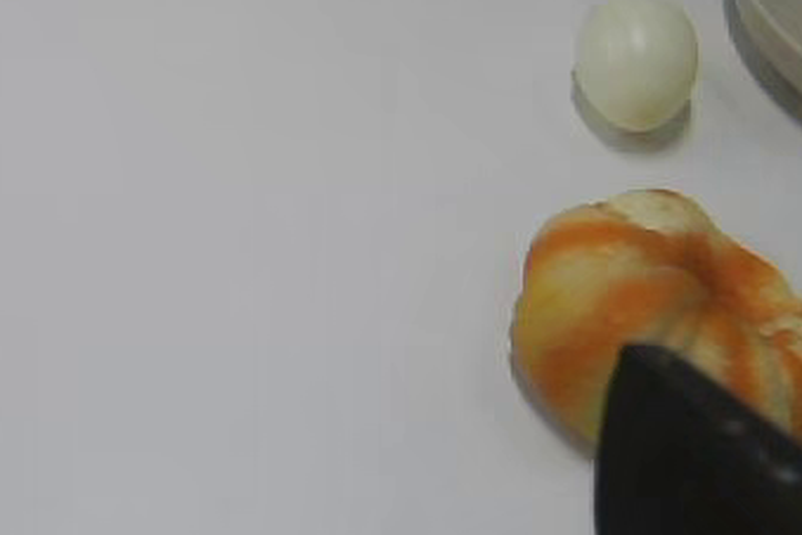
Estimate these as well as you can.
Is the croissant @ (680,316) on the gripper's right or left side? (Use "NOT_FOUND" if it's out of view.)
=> Right.
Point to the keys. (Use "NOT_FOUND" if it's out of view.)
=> NOT_FOUND
